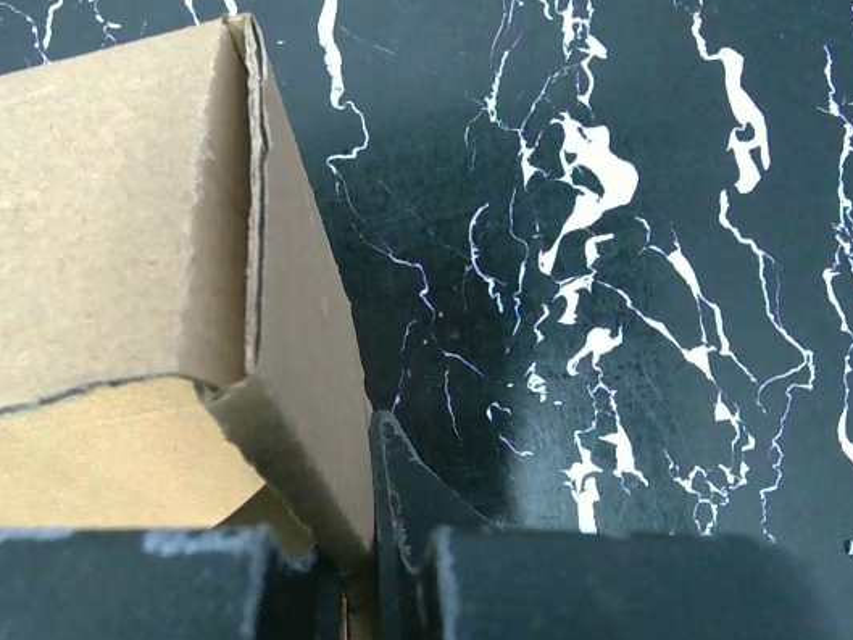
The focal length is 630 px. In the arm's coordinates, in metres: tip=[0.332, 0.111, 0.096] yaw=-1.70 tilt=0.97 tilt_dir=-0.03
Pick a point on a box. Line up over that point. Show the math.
Box: at (99, 334)
Where the gripper would land: (395, 415)
Error right in the image ≈ -0.012 m
Error up in the image ≈ 0.013 m
Image right, in the arm's axes = (cos(yaw), sin(yaw)) = (cos(-1.70), sin(-1.70)) = (-0.129, -0.992)
Image up, in the arm's axes = (-sin(yaw), cos(yaw)) = (0.992, -0.129)
Move = error right × image right + error up × image up = -0.012 × (-0.129, -0.992) + 0.013 × (0.992, -0.129) = (0.014, 0.010) m
Goal = tip + move = (0.332, 0.111) + (0.014, 0.010) = (0.346, 0.121) m
Length of the move = √(0.014² + 0.010²) = 0.017 m
Lined up before the move (within 0.02 m)? 0.017 < 0.02, so yes
